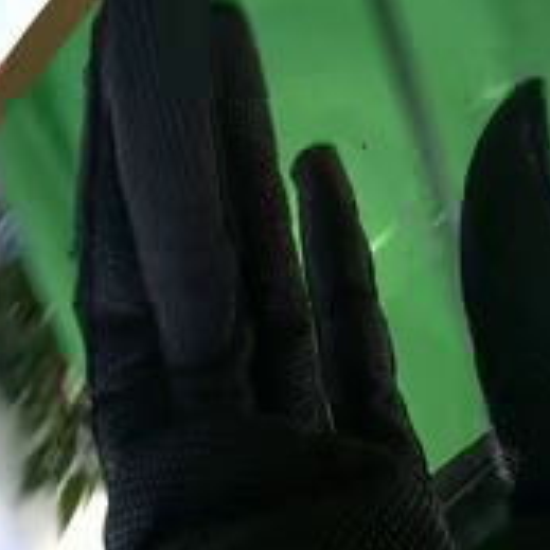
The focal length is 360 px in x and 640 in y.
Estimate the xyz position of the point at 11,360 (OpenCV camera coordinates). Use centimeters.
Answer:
(-195.9, 35.8, 260.2)

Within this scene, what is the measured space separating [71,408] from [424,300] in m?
2.764

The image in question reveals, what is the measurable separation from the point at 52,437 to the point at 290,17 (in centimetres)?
262.7

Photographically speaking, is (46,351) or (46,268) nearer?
(46,268)

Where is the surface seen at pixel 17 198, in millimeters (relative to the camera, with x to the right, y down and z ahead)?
(-924, -154, 1246)

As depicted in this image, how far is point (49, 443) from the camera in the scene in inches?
105.46

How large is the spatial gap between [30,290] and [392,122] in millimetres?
2681

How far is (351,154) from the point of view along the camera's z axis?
3.627ft

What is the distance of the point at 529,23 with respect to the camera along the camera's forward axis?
982mm

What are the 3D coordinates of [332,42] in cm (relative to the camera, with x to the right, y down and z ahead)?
(17.4, -40.0, 108.7)

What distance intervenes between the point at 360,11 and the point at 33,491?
2.896 meters

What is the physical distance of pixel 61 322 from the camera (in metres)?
1.293

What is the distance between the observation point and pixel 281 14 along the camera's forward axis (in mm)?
1081

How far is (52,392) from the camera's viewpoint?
8.760ft

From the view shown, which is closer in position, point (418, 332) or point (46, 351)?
point (418, 332)

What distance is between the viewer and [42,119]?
124.0 centimetres

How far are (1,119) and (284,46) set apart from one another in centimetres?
84.6

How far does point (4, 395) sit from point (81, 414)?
0.523 metres

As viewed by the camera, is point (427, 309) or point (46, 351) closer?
point (427, 309)

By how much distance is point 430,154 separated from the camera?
37.2cm

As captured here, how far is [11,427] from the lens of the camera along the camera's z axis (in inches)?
101.61
